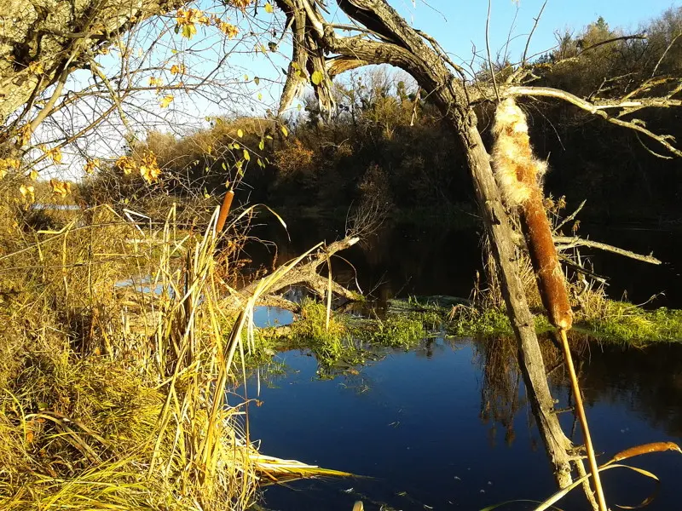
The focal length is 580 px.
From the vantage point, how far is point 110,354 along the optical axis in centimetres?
352

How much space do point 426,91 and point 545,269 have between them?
1653 mm

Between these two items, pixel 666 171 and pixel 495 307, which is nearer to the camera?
pixel 495 307

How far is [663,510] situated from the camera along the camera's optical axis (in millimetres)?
4664

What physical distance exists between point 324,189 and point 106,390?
1461 inches

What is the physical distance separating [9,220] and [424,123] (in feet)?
96.3

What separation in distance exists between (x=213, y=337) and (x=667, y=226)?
994 inches

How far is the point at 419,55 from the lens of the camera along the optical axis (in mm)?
3412

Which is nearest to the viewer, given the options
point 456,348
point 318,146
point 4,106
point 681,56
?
point 4,106

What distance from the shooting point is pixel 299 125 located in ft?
129

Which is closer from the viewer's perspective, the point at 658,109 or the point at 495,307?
the point at 495,307

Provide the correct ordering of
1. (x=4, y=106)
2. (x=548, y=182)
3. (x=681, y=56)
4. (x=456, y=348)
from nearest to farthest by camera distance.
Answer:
1. (x=4, y=106)
2. (x=456, y=348)
3. (x=681, y=56)
4. (x=548, y=182)

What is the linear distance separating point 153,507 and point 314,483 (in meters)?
2.61

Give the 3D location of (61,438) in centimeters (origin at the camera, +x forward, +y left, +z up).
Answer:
(305, 147, -96)

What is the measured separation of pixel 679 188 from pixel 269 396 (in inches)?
951

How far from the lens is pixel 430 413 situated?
6.75 m

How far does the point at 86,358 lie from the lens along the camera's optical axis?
355cm

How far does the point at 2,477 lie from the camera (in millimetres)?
2791

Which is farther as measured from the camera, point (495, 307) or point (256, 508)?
point (495, 307)

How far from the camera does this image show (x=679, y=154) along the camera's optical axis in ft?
10.7

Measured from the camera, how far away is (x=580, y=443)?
591cm

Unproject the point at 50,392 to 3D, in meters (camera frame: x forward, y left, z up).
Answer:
(3.31, 1.66, -0.78)

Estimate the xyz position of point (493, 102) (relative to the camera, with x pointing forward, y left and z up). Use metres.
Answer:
(3.47, -0.91, 0.91)
